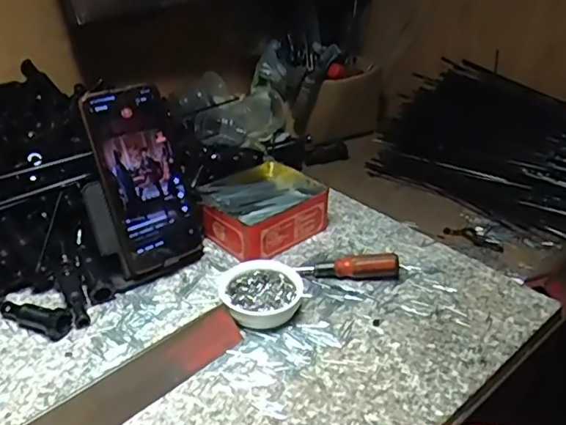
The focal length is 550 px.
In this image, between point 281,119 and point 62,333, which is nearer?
point 62,333

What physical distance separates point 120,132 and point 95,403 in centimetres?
24.1

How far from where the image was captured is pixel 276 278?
510 mm

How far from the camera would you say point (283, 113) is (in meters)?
0.85

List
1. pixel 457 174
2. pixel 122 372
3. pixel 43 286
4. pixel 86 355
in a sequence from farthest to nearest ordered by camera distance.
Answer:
pixel 457 174 → pixel 43 286 → pixel 86 355 → pixel 122 372

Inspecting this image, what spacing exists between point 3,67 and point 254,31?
1.185 feet

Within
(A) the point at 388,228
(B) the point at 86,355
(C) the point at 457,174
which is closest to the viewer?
(B) the point at 86,355

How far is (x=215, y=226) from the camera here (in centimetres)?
57.8

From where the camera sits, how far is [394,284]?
20.95 inches

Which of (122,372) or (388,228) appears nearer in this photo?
(122,372)

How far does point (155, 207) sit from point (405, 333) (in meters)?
0.26

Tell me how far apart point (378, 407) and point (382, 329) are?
0.09 meters

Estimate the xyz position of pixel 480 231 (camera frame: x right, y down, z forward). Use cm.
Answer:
(23.8, 2.3, 66.0)

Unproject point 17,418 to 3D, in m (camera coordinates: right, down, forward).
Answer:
(-0.192, 0.149, 0.397)

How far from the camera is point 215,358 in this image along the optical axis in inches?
17.55

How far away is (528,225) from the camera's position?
661mm

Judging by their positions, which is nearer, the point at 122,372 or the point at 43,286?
the point at 122,372

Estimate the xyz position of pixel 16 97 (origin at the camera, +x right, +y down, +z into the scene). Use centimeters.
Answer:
(-31.9, -13.8, 65.6)

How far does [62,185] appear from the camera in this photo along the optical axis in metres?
0.53

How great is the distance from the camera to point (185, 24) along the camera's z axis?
727 millimetres

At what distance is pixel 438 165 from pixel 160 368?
486 millimetres

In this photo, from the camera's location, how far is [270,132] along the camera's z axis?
2.812 ft

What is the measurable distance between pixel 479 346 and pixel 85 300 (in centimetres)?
35.0
